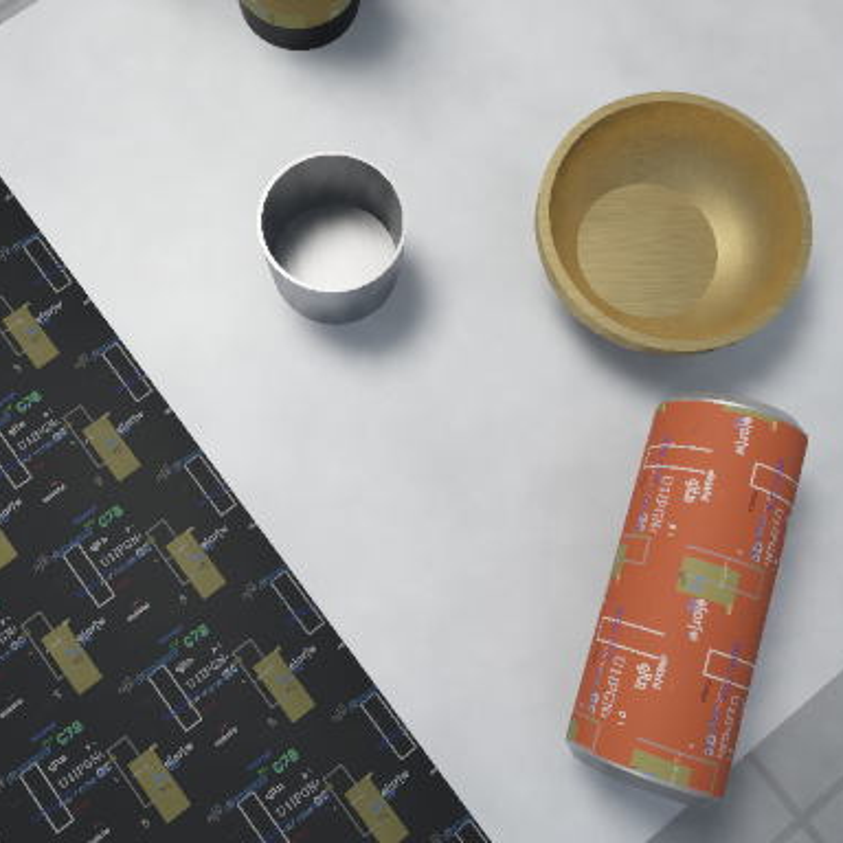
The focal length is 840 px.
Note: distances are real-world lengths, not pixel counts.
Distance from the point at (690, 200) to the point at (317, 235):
6 inches
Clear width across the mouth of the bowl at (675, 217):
4 inches
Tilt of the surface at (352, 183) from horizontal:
89°
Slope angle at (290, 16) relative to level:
90°
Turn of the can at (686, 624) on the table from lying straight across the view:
72°
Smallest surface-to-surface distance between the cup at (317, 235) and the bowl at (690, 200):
2 inches
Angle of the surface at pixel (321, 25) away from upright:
1°
